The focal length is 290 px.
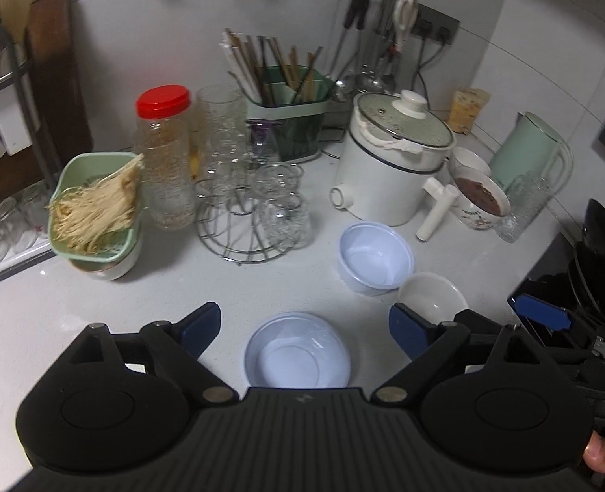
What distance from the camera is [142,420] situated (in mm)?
47

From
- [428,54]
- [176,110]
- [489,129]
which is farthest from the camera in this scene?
[489,129]

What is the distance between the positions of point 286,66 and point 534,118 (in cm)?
60.0

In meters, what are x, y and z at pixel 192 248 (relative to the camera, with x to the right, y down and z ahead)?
(-0.163, 0.005, 0.419)

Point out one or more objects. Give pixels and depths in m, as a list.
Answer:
- white counter (108,306): 0.337 m
- white shallow bowl (431,296): 0.410 m
- white electric pot (389,164): 0.404 m

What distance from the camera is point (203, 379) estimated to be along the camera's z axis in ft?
0.220

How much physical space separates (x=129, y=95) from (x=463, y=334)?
545 mm

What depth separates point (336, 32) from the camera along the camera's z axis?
488mm

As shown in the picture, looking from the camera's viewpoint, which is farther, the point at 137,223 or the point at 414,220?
the point at 414,220

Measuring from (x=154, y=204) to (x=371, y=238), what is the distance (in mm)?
334

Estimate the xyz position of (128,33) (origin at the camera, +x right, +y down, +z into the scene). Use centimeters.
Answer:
(-27.4, -32.9, 31.1)

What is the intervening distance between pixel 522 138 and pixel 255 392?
2.519ft

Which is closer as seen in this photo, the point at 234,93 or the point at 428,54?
the point at 234,93

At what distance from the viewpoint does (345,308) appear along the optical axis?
1.317 ft

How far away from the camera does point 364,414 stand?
0.177 feet

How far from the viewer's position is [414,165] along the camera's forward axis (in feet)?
1.305

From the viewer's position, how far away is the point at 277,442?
47 mm

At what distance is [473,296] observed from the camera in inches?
17.62
